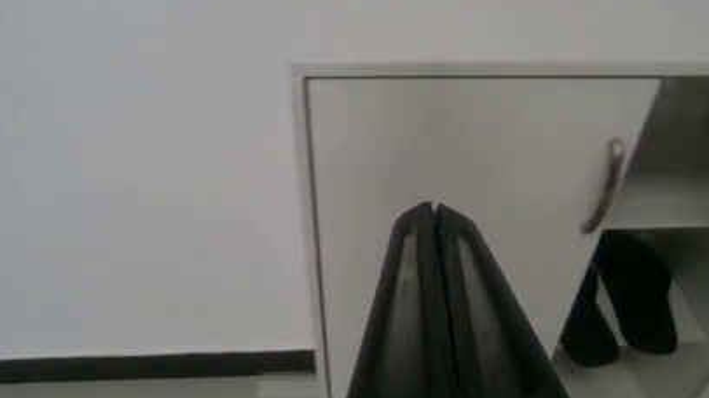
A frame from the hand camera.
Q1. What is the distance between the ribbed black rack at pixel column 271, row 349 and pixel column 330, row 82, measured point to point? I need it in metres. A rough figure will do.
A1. Ribbed black rack not found

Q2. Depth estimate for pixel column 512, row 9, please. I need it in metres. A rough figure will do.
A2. 0.42

